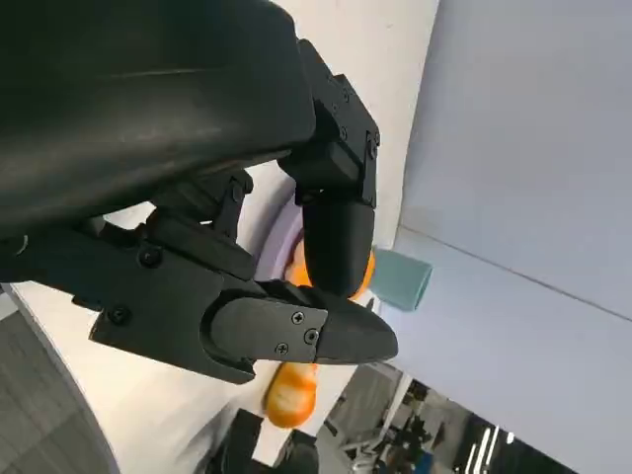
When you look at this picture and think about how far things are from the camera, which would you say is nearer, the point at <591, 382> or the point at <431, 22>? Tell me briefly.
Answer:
The point at <431, 22>.
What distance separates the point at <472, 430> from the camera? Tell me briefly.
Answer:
287.1 cm or so.
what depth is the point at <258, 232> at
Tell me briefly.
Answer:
About 32.0 cm from the camera.
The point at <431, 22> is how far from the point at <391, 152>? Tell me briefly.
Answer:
17.9 cm or so.
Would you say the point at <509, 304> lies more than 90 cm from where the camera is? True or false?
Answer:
false
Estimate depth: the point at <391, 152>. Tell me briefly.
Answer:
That's 56.4 cm.
